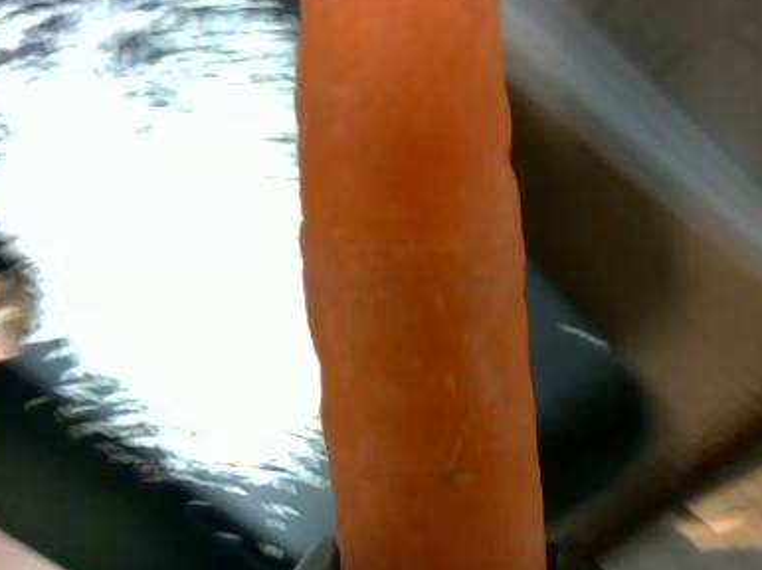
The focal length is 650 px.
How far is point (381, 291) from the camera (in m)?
0.07
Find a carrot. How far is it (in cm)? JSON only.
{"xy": [412, 242], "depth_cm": 7.1}
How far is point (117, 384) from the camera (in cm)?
22.6
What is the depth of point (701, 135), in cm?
18.4
